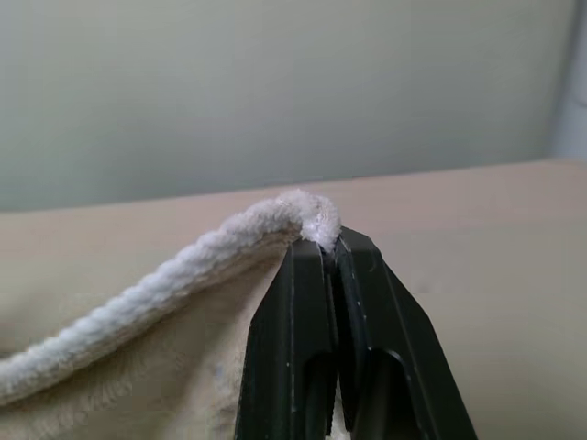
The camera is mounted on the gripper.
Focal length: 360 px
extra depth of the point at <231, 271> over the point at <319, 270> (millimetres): 20
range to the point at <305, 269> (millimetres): 72
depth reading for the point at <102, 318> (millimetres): 87
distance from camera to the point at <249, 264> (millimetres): 94
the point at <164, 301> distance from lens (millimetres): 83
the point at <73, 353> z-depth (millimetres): 87
